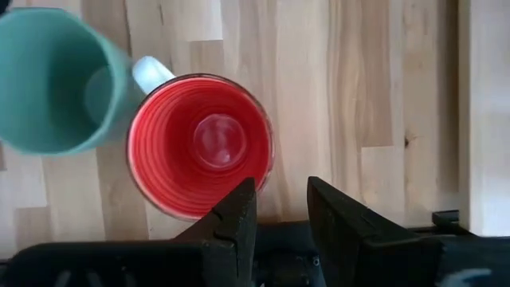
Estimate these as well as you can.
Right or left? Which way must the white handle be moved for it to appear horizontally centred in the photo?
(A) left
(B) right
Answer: B
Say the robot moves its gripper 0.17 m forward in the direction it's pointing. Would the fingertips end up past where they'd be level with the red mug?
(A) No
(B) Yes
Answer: B
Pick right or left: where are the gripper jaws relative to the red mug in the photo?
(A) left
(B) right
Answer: B
